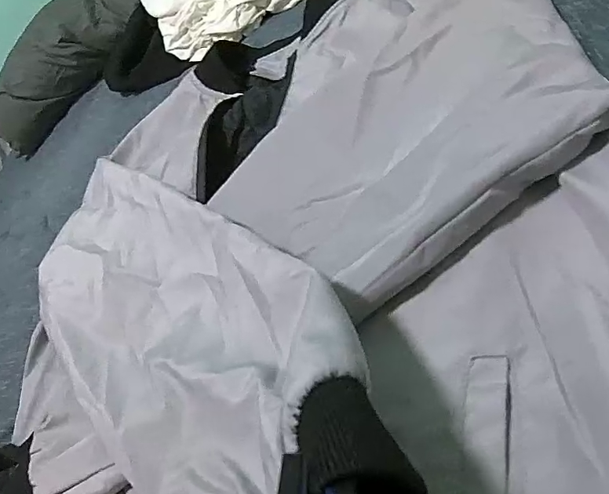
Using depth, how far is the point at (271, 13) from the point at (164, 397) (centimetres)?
My estimate is 56.4 centimetres.
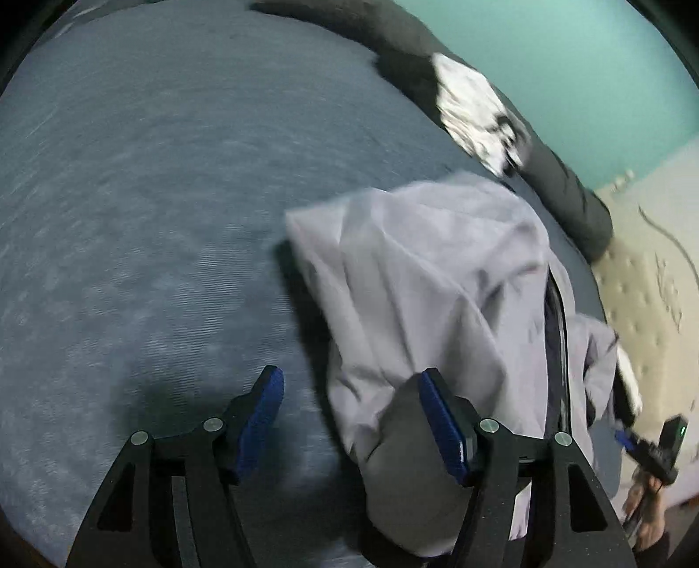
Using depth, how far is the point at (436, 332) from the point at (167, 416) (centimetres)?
My estimate is 14.1 centimetres.
